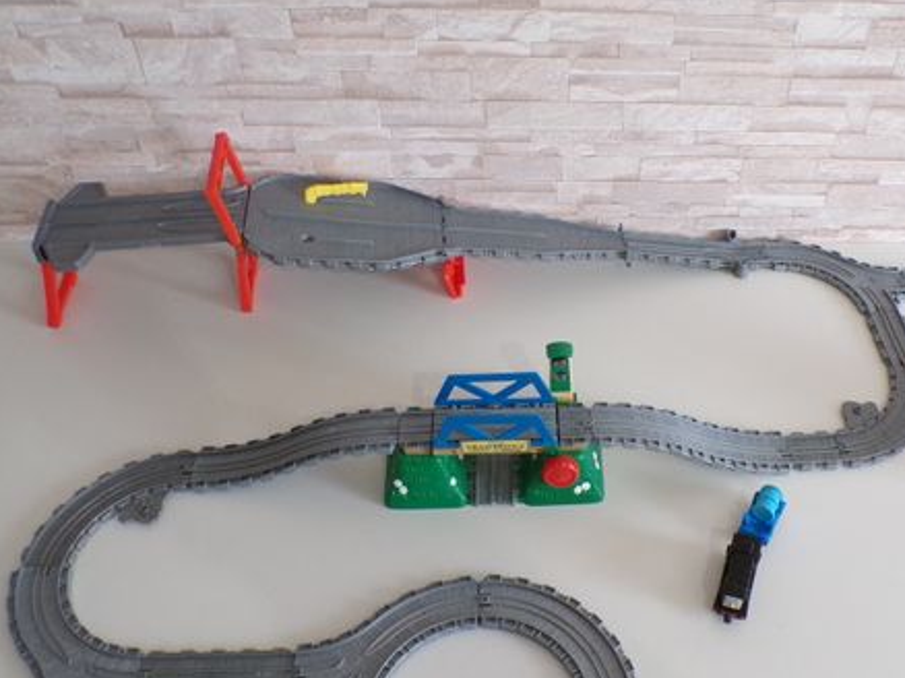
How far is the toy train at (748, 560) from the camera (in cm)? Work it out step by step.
Opposite edges: (774, 485), (725, 621)
True size ≈ 13.2 cm
Size in the image = √((774 - 725)² + (621 - 485)²) = 145 px
Focal length ≈ 1000 px
Depth = focal length · true size / size in the image = 1000 · 13.2 / 145 = 91.0 cm
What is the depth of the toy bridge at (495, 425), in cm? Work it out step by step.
Opposite edges: (386, 463), (602, 463)
True size ≈ 20.1 cm
Size in the image = 602 - 386 = 216 px
Depth = focal length · true size / size in the image = 1000 · 20.1 / 216 = 93.1 cm
